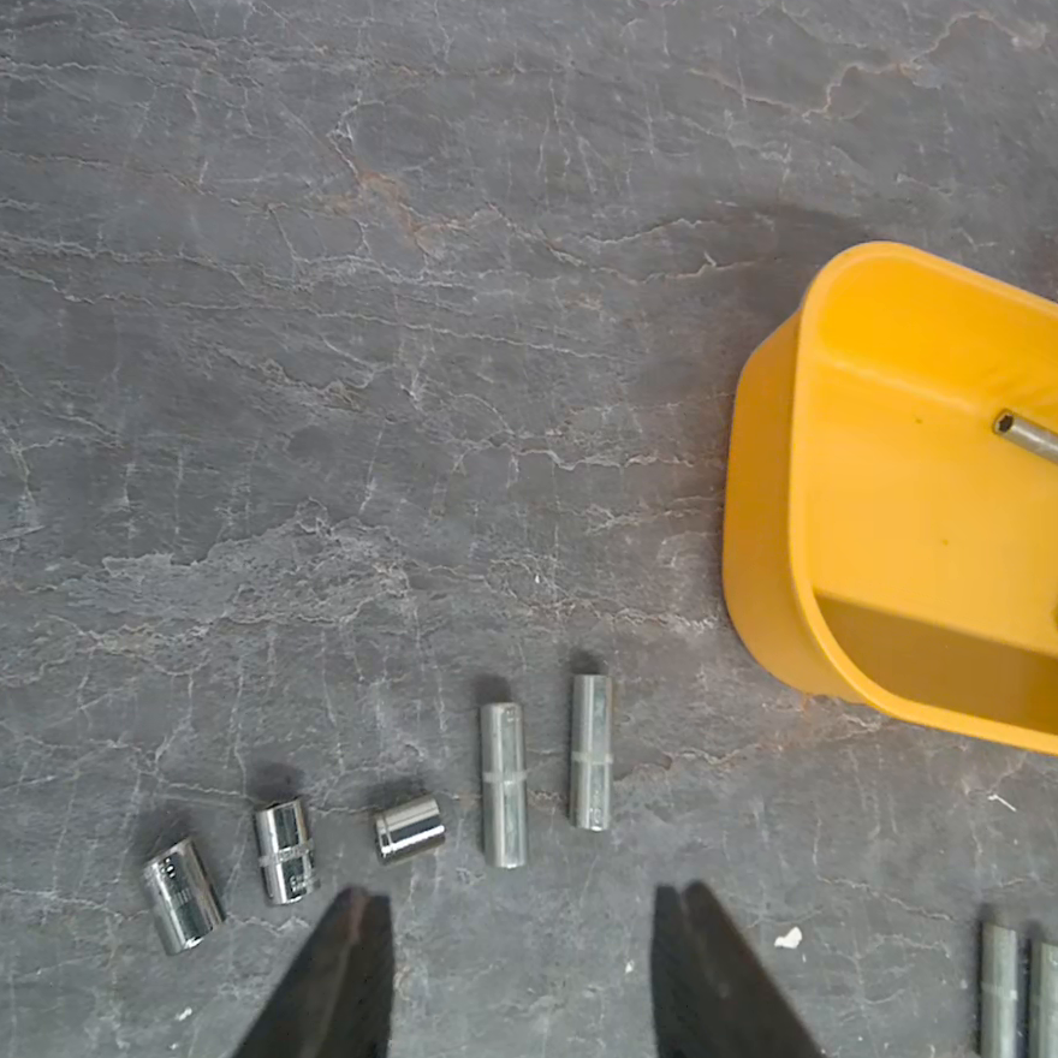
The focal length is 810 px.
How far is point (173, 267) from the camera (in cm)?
28.5
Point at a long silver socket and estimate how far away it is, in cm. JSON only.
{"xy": [594, 696], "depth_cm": 28.3}
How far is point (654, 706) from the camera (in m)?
0.30
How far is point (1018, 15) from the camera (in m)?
0.48
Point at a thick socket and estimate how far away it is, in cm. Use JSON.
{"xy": [185, 911], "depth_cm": 23.2}
